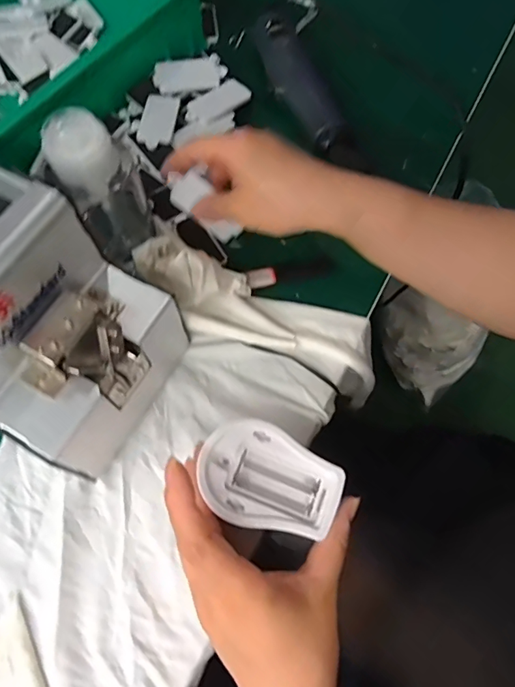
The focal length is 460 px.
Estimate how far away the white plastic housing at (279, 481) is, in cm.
29.1
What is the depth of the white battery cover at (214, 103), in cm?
46.2
